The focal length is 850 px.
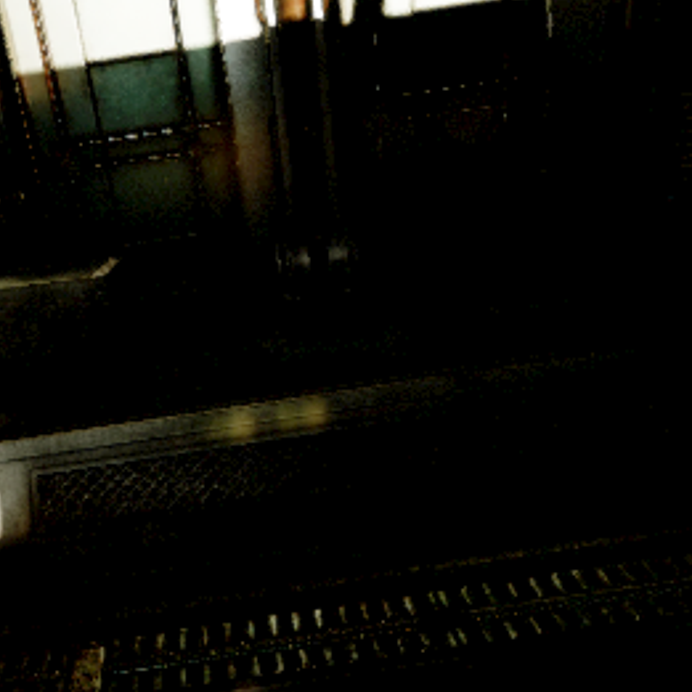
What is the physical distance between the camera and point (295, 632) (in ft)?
9.13

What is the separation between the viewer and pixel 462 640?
2691mm

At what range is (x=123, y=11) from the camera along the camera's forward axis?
4.95 metres

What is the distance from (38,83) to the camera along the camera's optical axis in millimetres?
4955

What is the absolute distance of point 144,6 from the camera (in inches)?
196

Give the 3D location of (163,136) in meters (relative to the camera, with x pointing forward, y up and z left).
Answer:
(5.15, 1.13, 1.07)

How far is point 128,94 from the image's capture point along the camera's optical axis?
506 centimetres

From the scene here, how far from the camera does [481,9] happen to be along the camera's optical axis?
17.4 ft

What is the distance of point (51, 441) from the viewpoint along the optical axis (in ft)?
11.8

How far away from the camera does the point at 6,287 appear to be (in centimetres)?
417
